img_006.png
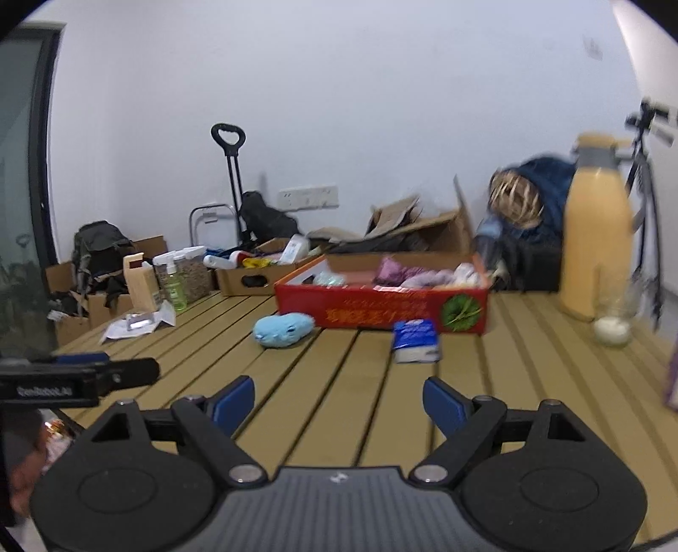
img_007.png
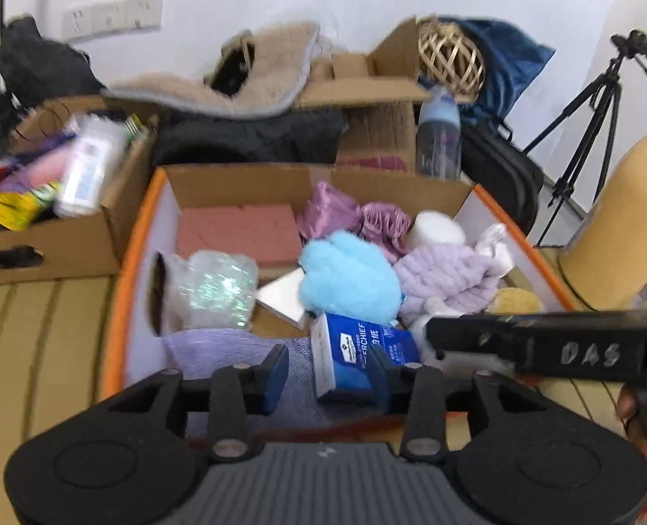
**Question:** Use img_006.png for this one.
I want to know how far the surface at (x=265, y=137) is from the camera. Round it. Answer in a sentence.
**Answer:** I'd estimate 46 in.

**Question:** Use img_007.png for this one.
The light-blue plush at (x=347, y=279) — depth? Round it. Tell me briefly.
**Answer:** Estimated at 9 in.

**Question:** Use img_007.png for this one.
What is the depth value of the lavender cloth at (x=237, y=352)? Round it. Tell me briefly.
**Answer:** 7 in or so.

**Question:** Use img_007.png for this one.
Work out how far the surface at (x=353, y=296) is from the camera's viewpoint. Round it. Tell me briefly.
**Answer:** Somewhere near 9 in.

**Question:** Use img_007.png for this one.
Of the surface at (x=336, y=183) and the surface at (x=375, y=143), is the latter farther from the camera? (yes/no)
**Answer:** Yes.

